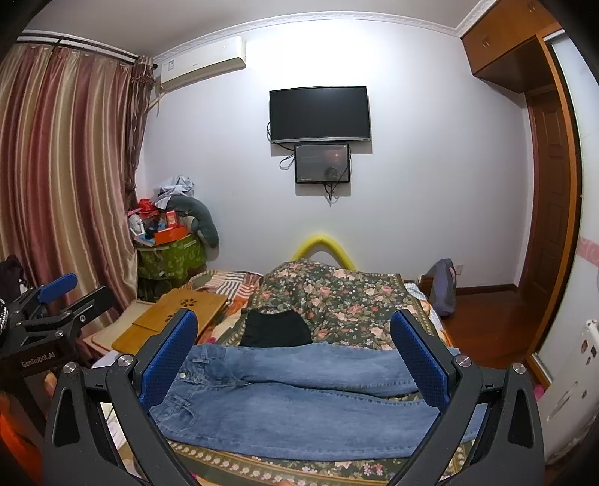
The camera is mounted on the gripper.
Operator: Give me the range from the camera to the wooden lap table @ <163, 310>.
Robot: Estimated at 0.919 m.
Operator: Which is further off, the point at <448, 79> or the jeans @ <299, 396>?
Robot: That's the point at <448, 79>.
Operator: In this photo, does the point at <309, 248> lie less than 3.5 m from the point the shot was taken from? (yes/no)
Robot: yes
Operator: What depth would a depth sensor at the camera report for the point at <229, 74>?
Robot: That's 1.515 m.
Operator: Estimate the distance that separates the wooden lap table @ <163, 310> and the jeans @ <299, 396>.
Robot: Roughly 0.786 m in a straight line.
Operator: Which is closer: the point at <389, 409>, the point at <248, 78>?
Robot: The point at <389, 409> is in front.
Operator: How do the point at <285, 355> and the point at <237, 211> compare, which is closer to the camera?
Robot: That's the point at <285, 355>.
